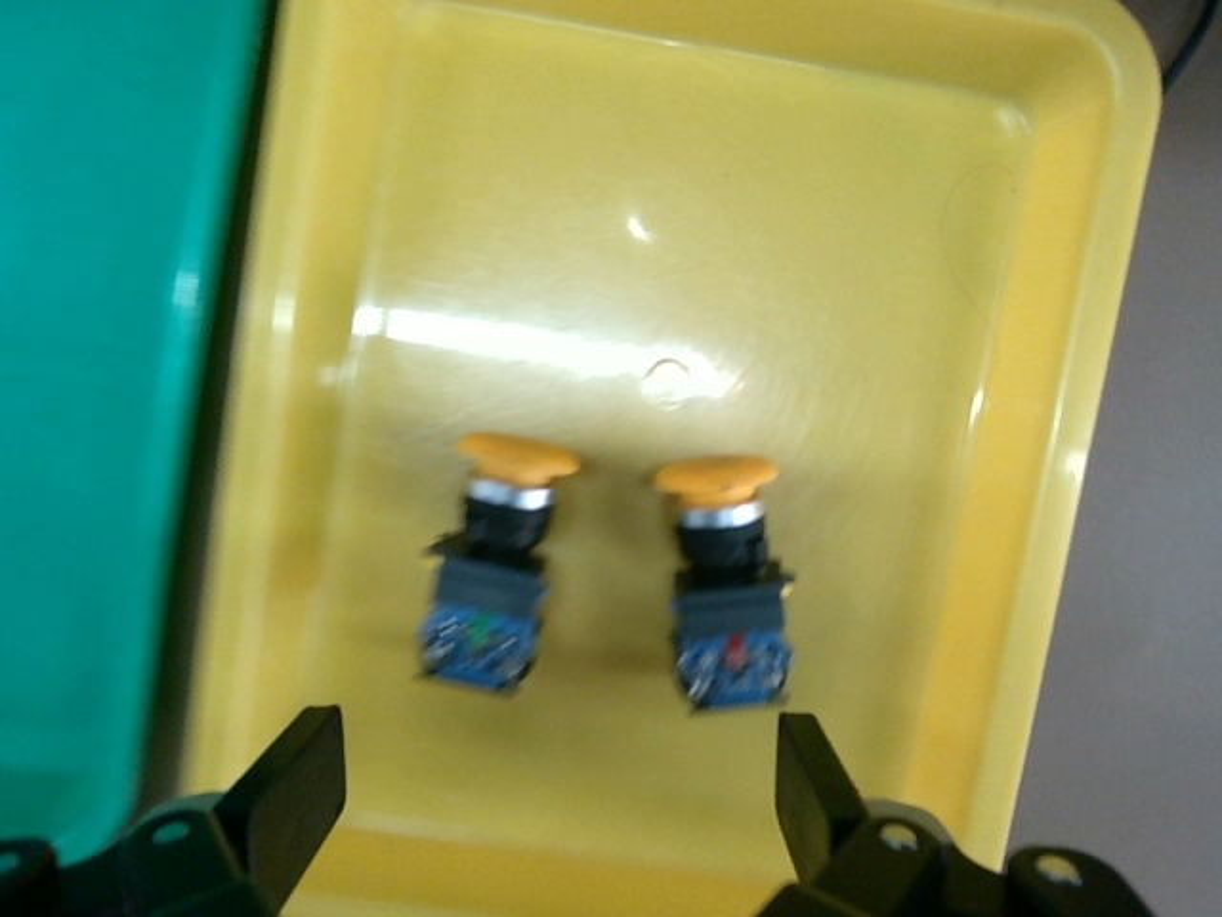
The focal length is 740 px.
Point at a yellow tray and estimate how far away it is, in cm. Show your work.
Location: (764, 230)
Endpoints: (222, 458), (1085, 458)
Size in pixels = 1085 - 222 = 863 px
True size: about 26.9 cm
Depth = focal length * true size / size in pixels = 740 * 26.9 / 863 = 23.1 cm
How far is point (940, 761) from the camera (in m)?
0.258
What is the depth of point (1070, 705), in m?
0.265
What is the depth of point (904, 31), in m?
0.231
